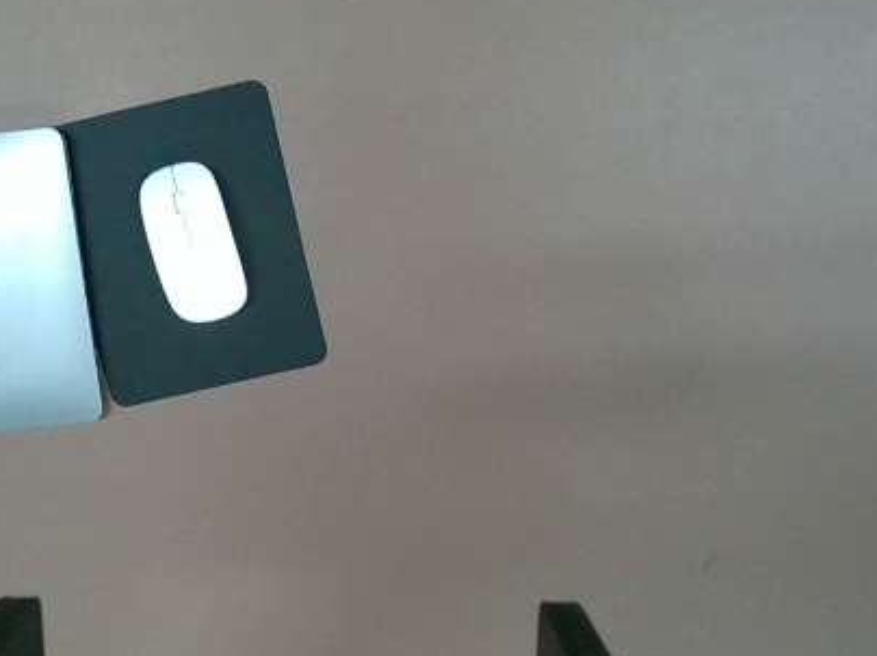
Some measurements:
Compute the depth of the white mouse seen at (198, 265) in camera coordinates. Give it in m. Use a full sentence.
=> The white mouse seen at (198, 265) appears at a camera distance of 0.591 meters.
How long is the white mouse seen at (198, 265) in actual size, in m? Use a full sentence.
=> Tip to tip, the white mouse seen at (198, 265) measures about 0.110 meters.
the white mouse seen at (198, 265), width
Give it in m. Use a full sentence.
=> Side to side, the width of the white mouse seen at (198, 265) is about 0.058 meters.
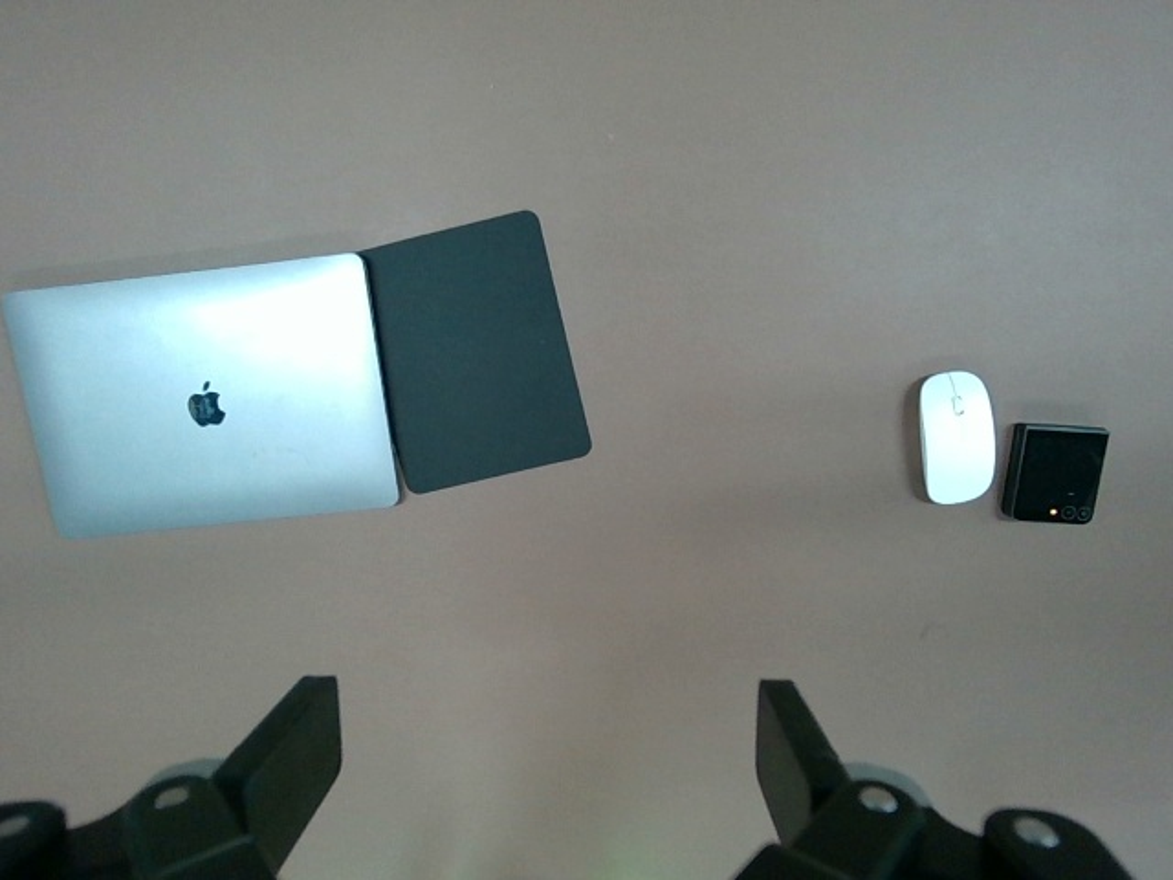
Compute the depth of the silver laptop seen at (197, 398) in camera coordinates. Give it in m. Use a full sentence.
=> The silver laptop seen at (197, 398) appears at a camera distance of 0.588 meters.
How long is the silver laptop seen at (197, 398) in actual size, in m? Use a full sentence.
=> Tip to tip, the silver laptop seen at (197, 398) measures about 0.302 meters.
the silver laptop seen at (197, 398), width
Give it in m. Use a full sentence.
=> Side to side, the width of the silver laptop seen at (197, 398) is about 0.209 meters.
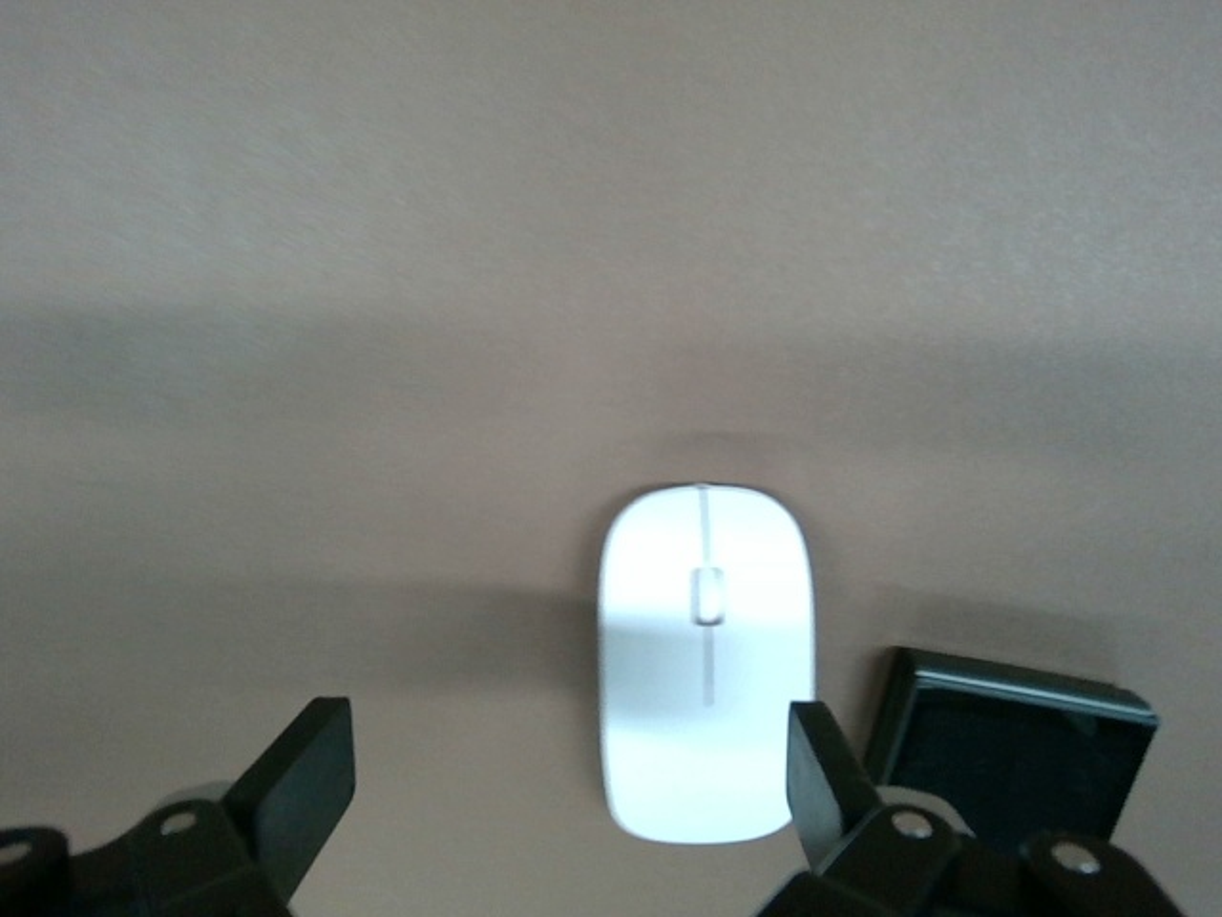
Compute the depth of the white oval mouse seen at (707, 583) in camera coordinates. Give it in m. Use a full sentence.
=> The white oval mouse seen at (707, 583) appears at a camera distance of 0.195 meters.
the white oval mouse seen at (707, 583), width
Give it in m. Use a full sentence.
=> Side to side, the width of the white oval mouse seen at (707, 583) is about 0.057 meters.
